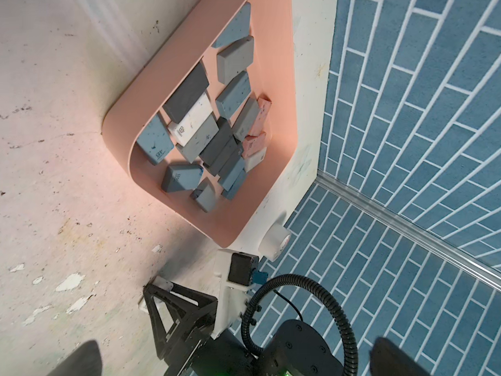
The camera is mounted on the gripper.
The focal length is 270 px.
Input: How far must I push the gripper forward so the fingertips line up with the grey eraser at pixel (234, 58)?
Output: Roughly 21.4 cm.
